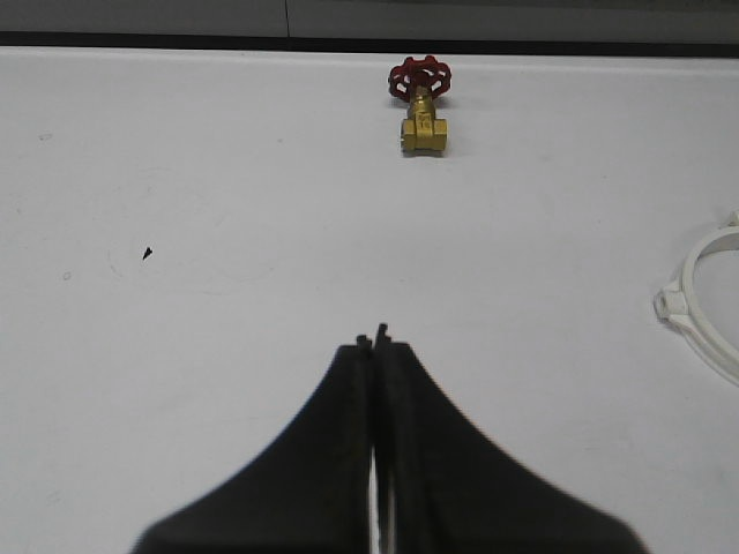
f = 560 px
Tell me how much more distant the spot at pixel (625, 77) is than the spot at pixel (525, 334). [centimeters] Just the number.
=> 16
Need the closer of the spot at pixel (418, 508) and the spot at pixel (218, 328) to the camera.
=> spot at pixel (418, 508)
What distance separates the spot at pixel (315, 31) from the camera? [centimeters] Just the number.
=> 53
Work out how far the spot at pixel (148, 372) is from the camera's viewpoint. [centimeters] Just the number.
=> 34
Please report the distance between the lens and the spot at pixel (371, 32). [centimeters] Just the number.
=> 53
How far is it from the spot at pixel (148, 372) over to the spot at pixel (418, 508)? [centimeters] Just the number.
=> 31
